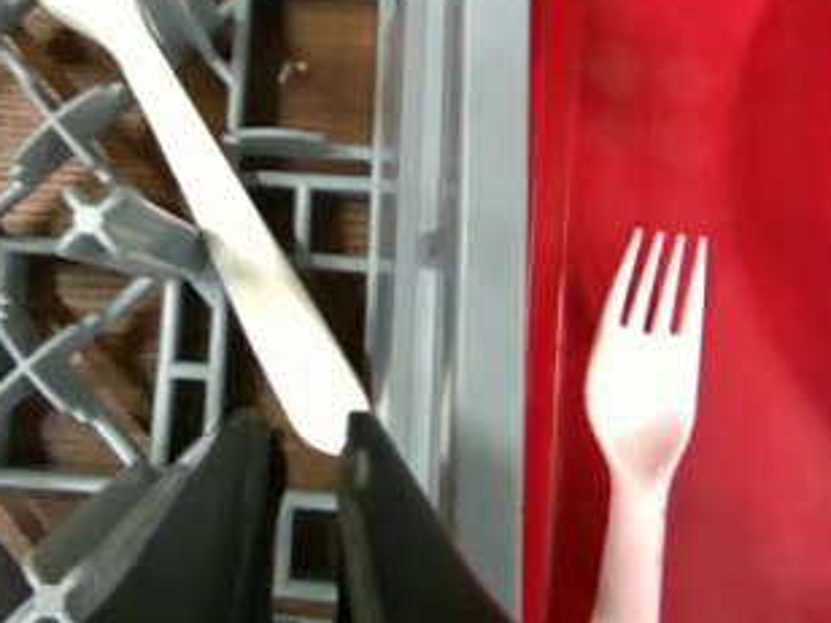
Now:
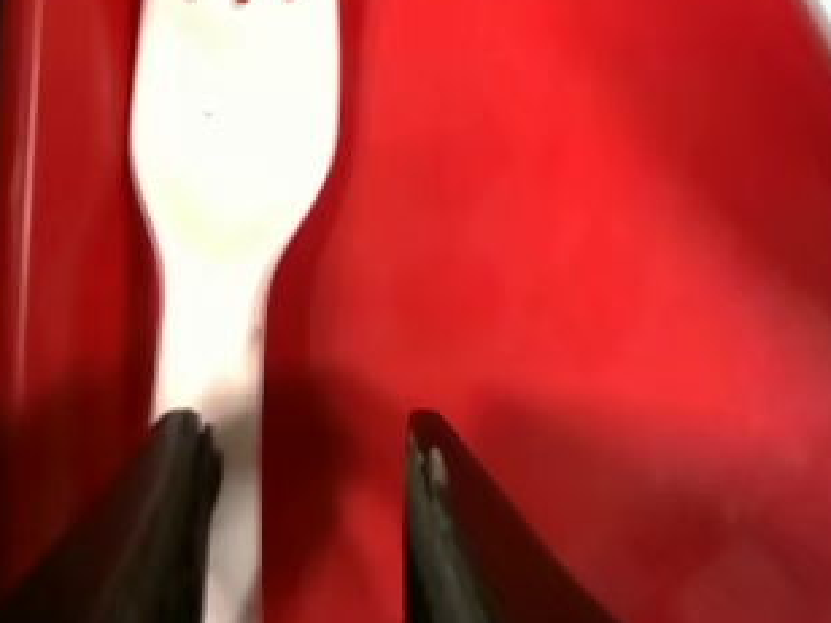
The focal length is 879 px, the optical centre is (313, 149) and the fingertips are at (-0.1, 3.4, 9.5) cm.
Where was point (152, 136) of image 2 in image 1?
[594, 396]
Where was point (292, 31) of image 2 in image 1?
[674, 352]
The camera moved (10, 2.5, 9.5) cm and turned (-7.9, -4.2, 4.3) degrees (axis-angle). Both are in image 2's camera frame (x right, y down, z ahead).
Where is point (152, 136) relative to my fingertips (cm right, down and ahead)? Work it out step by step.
Match in image 1: (594, 396)
Lens distortion: small
Corrected for the turn = (594, 396) rotated by (7.9, 4.2, -4.3) degrees = (671, 250)
Parallax in x = 671 − 152 = 519 px
Pixels from centre = 671 − 313 = 358 px
Depth = (focal length × move right − pixels from centre × move ahead) ÷ parallax = (879 × 10 − 358 × 9.5) ÷ 519 = (8790 − 3401) ÷ 519 = 5389 ÷ 519 = 10.4 cm
Right of the camera = (x − centre x) × depth ÷ focal length = (152 − 313) × 10.4 ÷ 879 = -1.9 cm
Down from the camera = (y − centre y) × depth ÷ focal length = (136 − 149) × 10.4 ÷ 879 = -0.2 cm
From the fingertips = (right, down, depth) − fingertips = (-1.9, -0.2, 10.4) − (-0.1, 3.4, 9.5) = (-1.8, -3.6, 0.9) cm
Would closing now pinch that exact spot? no
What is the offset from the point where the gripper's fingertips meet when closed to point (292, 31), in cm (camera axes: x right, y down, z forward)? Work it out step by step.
Match in image 1: (674, 352)
Lens distortion: small
Corrected for the turn = (674, 352) rotated by (7.9, 4.2, -4.3) degrees = (754, 202)
Parallax in x = 754 − 292 = 462 px
Pixels from centre = 754 − 313 = 441 px
Depth = (focal length × move right − pixels from centre × move ahead) ÷ parallax = (879 × 10 − 441 × 9.5) ÷ 462 = (8790 − 4189.5) ÷ 462 = 4600.5 ÷ 462 = 10.0 cm
Right of the camera = (x − centre x) × depth ÷ focal length = (292 − 313) × 10.0 ÷ 879 = -0.2 cm
Down from the camera = (y − centre y) × depth ÷ focal length = (31 − 149) × 10.0 ÷ 879 = -1.3 cm
From the fingertips = (right, down, depth) − fingertips = (-0.2, -1.3, 10.0) − (-0.1, 3.4, 9.5) = (-0.1, -4.7, 0.5) cm
Would closing now pinch that exact spot? no
